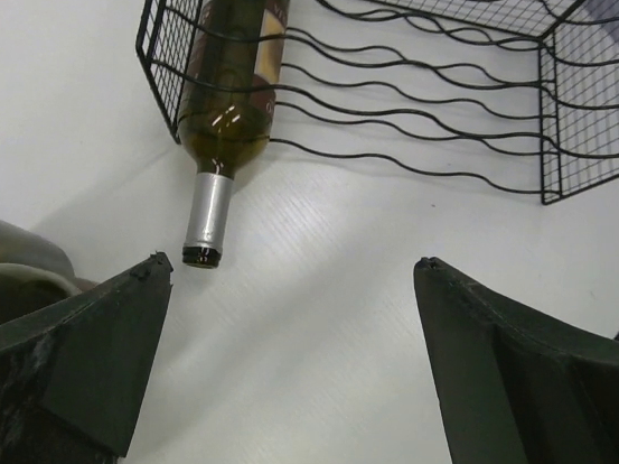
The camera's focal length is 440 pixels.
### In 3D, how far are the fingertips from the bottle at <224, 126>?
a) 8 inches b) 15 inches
a

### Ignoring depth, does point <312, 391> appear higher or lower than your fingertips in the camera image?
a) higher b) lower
b

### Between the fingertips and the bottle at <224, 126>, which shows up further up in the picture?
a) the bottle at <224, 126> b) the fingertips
a

